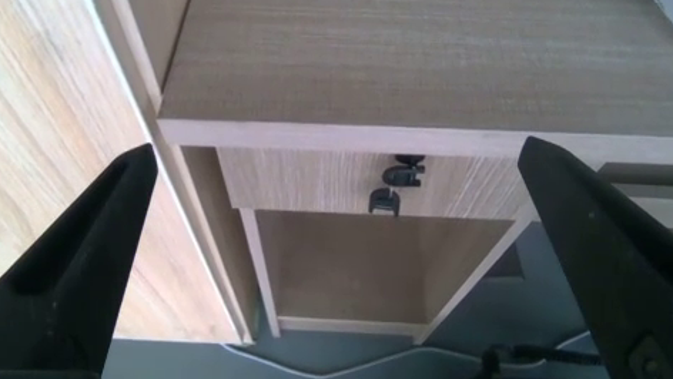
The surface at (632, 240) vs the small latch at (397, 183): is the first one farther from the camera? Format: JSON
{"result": false}
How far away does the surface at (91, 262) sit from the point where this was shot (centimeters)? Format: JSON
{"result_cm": 9}
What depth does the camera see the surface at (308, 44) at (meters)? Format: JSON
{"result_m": 0.31}
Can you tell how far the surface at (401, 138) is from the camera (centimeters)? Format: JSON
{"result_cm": 30}
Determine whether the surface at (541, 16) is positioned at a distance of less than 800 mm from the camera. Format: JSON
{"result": true}
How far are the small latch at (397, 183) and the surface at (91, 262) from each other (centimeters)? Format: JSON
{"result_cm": 25}
